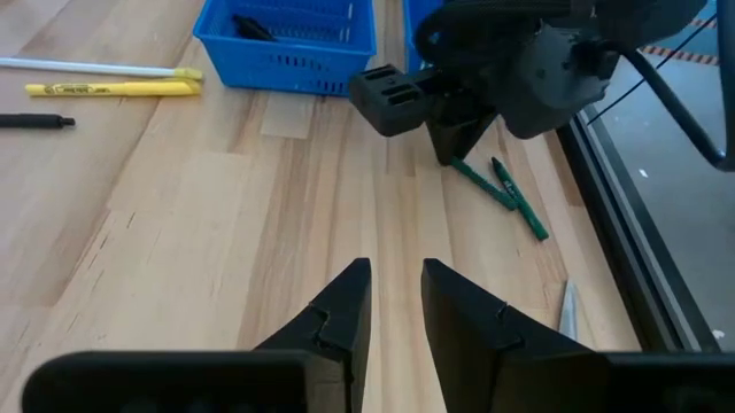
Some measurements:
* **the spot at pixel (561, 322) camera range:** 26 cm
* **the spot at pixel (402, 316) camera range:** 25 cm
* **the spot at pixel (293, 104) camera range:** 35 cm
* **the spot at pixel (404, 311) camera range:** 25 cm
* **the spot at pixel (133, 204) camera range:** 27 cm
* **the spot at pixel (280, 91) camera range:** 36 cm
